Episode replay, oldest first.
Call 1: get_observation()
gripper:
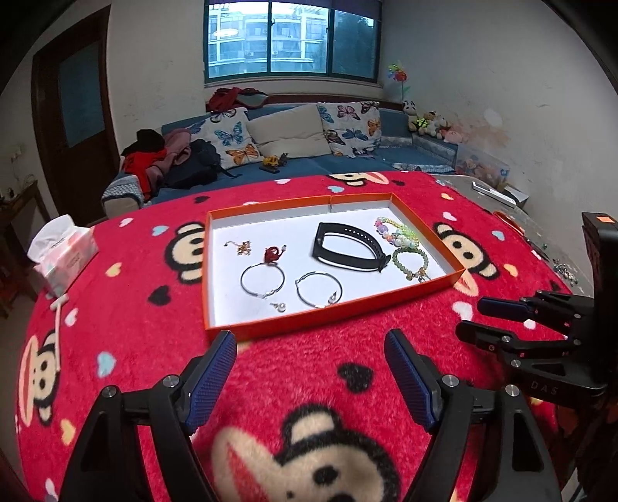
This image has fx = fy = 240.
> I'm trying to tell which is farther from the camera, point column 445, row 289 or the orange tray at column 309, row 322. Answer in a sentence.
Ranking point column 445, row 289 and the orange tray at column 309, row 322 by depth, the farther comes out as point column 445, row 289.
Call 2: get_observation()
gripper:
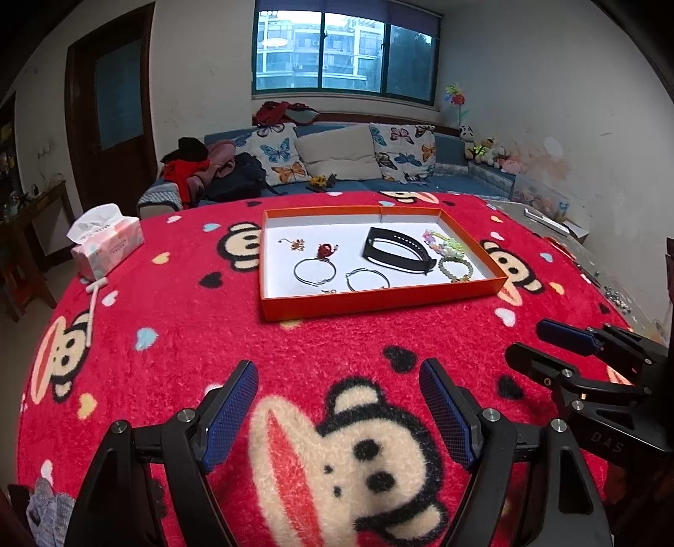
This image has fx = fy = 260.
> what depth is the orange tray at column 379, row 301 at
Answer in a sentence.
Relative to the camera, the orange tray at column 379, row 301 sits at a depth of 25.7 centimetres.
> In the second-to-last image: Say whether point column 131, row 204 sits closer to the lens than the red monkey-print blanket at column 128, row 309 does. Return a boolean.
false
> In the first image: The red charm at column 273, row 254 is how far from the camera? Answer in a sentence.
Along the camera's viewing axis, the red charm at column 273, row 254 is 28.1 centimetres out.
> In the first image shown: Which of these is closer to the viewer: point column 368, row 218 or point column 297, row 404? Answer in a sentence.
Measured from the camera, the closer of point column 368, row 218 and point column 297, row 404 is point column 297, row 404.
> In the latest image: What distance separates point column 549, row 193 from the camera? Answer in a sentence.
Point column 549, row 193 has a depth from the camera of 132.2 centimetres.
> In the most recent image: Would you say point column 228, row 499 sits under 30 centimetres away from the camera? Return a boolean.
true
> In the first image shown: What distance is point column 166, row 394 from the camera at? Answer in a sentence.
Point column 166, row 394 is at a depth of 6.6 centimetres.
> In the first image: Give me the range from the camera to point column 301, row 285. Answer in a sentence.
From the look of it, point column 301, row 285 is 25.8 centimetres from the camera.
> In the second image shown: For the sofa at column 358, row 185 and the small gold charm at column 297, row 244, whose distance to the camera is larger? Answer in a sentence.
Of the sofa at column 358, row 185 and the small gold charm at column 297, row 244, the one sitting further away is the sofa.
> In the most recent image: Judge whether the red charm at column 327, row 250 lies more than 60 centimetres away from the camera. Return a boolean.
false
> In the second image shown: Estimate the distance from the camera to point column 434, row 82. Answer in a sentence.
From where the picture was taken, point column 434, row 82 is about 217.7 centimetres away.
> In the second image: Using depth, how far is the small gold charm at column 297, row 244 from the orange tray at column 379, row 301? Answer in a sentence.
The distance from the small gold charm at column 297, row 244 to the orange tray at column 379, row 301 is 15.0 centimetres.
